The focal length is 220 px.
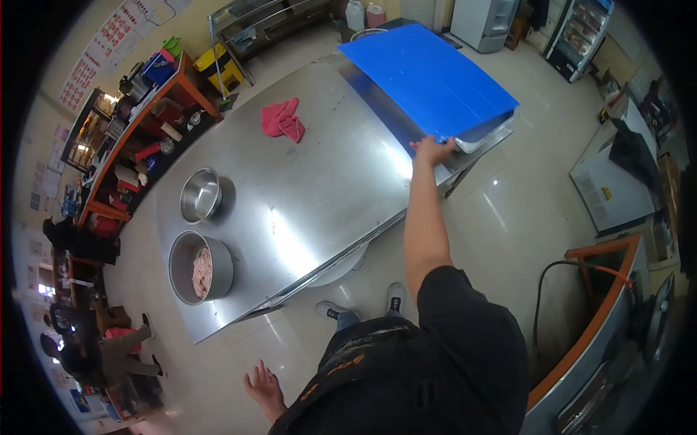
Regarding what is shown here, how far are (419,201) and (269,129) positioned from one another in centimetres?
62.5

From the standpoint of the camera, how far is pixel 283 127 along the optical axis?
734 millimetres

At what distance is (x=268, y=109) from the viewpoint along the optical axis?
2.620 feet

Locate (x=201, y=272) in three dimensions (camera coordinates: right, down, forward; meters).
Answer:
(-0.512, 0.173, 0.604)

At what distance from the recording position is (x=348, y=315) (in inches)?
49.48

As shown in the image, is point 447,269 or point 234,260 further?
point 234,260

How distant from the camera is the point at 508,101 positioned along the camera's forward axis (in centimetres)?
56.1

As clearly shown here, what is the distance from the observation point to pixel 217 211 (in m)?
0.731

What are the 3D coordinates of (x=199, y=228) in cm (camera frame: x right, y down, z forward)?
(-59.5, 3.2, 71.0)

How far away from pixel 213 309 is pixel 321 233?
0.498 metres

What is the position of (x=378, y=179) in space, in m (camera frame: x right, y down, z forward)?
(0.070, -0.122, 0.652)

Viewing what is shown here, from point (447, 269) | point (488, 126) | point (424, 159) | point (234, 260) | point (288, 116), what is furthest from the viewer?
point (288, 116)

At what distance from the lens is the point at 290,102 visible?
0.776 m

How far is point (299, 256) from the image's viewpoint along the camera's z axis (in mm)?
641

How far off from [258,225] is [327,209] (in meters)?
0.238

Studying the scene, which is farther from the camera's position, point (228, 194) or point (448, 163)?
point (228, 194)

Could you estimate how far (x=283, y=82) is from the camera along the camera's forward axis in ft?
2.781

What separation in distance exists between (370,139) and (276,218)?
394mm

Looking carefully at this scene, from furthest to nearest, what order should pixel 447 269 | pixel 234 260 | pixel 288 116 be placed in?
pixel 288 116 → pixel 234 260 → pixel 447 269

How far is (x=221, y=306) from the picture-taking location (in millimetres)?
635

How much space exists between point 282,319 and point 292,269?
1.082 metres

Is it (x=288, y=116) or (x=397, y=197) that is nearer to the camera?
(x=397, y=197)

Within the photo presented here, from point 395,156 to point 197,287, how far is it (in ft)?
2.605
